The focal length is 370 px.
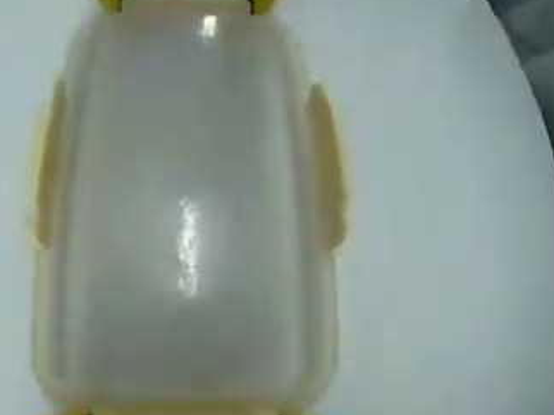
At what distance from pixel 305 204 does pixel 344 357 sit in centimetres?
6.3

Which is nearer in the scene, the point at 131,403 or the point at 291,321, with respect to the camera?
the point at 131,403

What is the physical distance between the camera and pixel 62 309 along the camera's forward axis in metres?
0.11

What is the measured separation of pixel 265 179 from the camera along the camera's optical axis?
14.8cm

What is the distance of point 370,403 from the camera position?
0.13 metres

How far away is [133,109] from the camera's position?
143mm

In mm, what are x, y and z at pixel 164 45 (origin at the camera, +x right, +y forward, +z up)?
(-50, 158, 80)

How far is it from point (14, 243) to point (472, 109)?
0.26 m

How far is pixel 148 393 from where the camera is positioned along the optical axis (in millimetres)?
111

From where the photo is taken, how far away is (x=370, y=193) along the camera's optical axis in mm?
160

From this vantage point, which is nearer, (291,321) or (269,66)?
(291,321)

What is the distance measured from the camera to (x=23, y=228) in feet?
0.38

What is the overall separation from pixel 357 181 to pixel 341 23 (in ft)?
0.34

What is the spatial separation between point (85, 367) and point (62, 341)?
0.042 ft

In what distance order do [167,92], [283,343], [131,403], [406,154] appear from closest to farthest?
1. [131,403]
2. [283,343]
3. [167,92]
4. [406,154]

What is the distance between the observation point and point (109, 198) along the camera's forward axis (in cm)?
12.9

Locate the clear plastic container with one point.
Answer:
(190, 219)

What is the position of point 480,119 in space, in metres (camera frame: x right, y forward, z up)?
(0.134, 0.202, 0.058)
